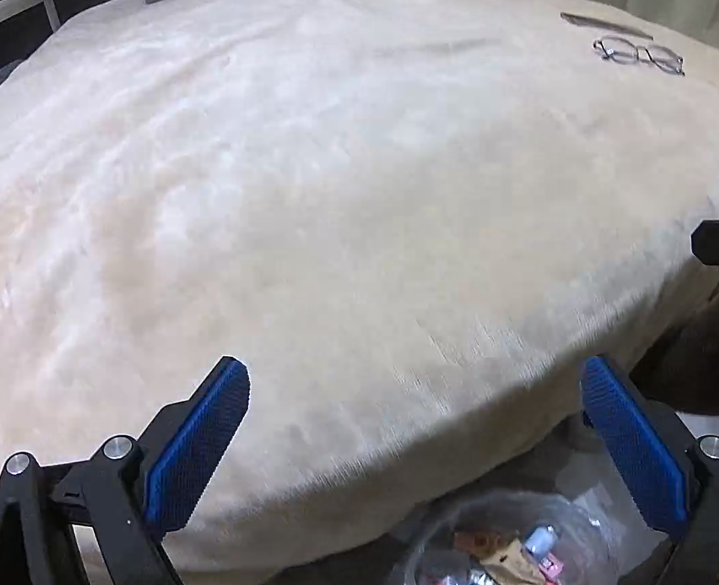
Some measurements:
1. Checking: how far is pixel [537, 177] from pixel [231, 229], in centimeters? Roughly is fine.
19 centimeters
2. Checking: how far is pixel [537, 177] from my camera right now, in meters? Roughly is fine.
0.25 meters
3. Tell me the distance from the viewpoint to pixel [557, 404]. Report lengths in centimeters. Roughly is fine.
25 centimeters
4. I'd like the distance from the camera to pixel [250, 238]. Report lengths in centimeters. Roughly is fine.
22 centimeters
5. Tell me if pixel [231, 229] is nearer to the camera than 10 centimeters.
no
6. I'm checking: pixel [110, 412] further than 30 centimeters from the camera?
no
